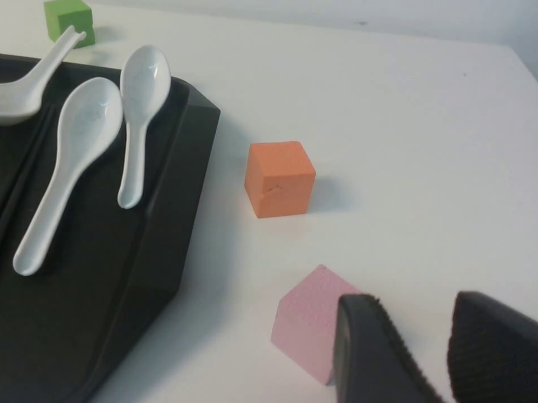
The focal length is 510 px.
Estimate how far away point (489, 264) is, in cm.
30.6
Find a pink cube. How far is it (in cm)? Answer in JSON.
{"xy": [311, 325], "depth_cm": 23.2}
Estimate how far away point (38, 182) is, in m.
0.351
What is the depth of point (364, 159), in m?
0.383
